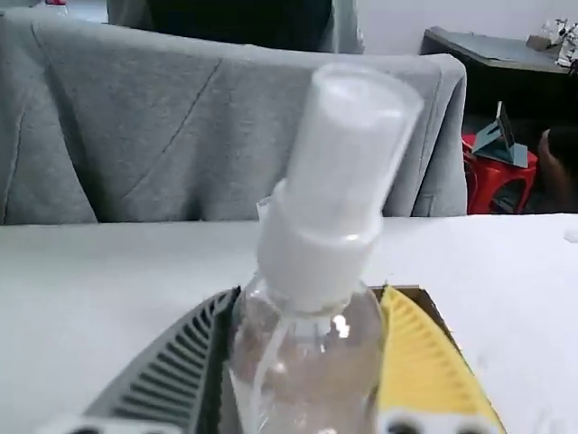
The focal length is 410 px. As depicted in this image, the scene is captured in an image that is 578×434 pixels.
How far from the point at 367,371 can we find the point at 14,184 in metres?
0.459

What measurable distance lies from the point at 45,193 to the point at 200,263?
18.8cm

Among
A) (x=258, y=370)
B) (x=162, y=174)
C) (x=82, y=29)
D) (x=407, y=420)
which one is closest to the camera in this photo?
(x=407, y=420)

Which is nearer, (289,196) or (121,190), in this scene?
(289,196)

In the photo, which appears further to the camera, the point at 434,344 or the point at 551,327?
the point at 551,327

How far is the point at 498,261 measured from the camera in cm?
42.7

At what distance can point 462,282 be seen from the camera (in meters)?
0.399

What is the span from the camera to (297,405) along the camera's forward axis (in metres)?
0.100

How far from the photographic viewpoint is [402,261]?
420 millimetres

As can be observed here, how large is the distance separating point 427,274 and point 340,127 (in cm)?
36.2

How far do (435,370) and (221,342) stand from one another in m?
0.051

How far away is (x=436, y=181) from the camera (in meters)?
0.517

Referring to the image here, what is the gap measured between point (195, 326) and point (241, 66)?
1.078 feet

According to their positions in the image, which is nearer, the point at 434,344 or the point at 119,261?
the point at 434,344

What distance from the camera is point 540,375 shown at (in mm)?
318

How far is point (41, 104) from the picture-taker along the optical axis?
0.386 m

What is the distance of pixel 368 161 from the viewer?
0.250ft

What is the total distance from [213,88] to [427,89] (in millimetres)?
227

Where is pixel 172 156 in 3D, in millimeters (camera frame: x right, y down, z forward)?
(-127, -66, 437)

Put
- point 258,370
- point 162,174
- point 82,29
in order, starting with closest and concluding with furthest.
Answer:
point 258,370, point 82,29, point 162,174

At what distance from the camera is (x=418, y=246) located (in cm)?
44.4

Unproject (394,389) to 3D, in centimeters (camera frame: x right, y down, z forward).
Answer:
(2.1, 3.5, 8.4)

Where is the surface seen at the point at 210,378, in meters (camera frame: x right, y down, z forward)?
(-0.017, 0.035, 0.090)
